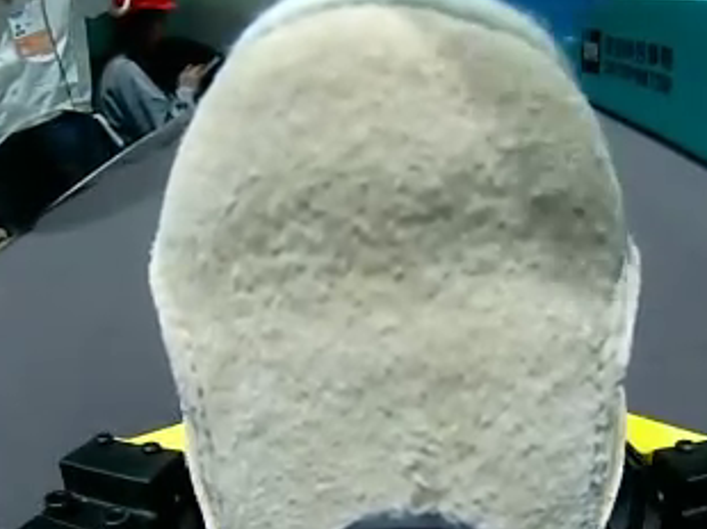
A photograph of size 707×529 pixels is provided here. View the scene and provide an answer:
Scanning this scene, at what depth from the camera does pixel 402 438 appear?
56mm

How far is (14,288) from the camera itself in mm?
282

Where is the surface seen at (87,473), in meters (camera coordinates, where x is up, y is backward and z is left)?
(-0.037, -0.071, 0.048)

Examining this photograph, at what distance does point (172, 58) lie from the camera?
2202mm

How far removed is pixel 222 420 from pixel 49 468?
0.14 metres

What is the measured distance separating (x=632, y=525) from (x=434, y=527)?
0.05 m

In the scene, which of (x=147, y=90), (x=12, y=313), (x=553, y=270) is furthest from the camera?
(x=147, y=90)

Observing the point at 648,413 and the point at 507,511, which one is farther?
the point at 648,413

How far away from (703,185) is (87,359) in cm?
39.8

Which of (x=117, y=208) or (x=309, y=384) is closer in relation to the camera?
(x=309, y=384)

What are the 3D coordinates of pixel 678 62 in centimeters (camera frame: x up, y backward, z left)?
(17.7, -32.6, -27.9)

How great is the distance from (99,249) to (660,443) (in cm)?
34.4

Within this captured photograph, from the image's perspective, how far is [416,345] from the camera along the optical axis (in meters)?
0.06

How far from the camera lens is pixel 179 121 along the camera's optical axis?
765 mm

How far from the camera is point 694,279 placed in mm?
188

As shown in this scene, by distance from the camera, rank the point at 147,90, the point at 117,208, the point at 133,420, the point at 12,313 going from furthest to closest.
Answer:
the point at 147,90
the point at 117,208
the point at 12,313
the point at 133,420

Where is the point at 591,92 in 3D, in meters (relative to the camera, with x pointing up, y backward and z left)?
(0.212, -0.516, -0.288)

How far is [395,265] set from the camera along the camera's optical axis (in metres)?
0.06

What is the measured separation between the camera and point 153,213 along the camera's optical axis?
36.4 centimetres

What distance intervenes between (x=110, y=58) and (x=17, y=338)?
1.81 m

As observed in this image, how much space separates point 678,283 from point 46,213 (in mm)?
538

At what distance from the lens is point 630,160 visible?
338 mm

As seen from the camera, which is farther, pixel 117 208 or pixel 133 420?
pixel 117 208
